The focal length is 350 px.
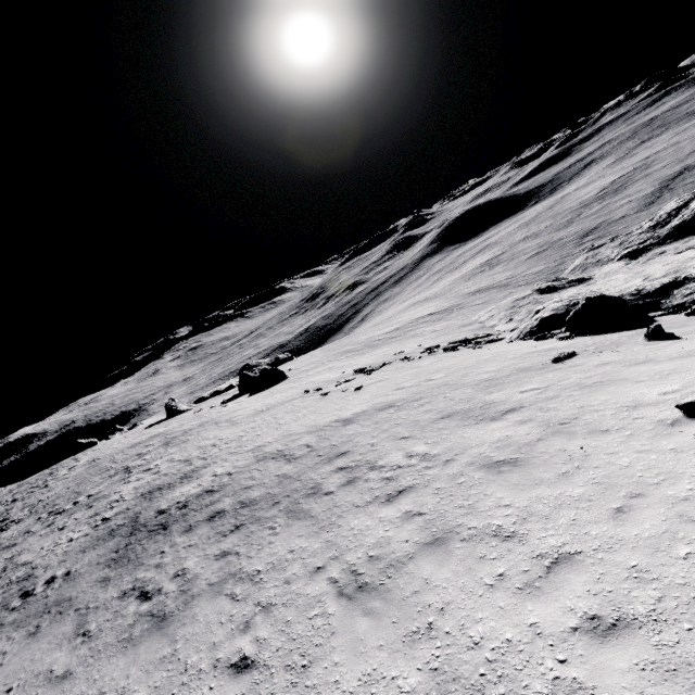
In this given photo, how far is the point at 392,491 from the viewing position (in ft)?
29.8

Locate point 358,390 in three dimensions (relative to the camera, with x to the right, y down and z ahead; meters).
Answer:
(0.71, 2.66, 21.53)

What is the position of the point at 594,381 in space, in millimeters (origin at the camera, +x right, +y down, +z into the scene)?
(7098, 983, 9984)

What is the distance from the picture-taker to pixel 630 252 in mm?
31406

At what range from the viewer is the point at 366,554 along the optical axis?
7.33 m

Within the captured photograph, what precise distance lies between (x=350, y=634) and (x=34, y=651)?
35.4 ft

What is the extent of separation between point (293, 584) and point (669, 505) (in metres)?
6.96

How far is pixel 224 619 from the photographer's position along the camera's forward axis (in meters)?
7.59

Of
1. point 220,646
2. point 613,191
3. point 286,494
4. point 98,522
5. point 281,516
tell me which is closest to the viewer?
point 220,646

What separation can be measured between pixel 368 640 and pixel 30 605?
1506 cm

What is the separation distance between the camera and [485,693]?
4.04m

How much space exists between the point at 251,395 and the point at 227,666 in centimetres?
3240

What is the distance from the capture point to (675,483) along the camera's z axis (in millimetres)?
5406

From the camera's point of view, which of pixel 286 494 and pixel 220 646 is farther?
pixel 286 494

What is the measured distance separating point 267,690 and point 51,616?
10829 mm

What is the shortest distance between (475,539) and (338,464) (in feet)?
20.5

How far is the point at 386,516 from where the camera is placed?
27.0 ft

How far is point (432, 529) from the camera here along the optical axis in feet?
23.3

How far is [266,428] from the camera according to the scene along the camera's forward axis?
799 inches

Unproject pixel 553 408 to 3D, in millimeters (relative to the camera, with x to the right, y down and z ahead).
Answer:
(5612, 1673, 9477)

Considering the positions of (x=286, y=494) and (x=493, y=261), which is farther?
(x=493, y=261)

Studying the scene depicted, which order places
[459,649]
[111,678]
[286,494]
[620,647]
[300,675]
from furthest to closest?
[286,494]
[111,678]
[300,675]
[459,649]
[620,647]

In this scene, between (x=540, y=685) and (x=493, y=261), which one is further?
(x=493, y=261)
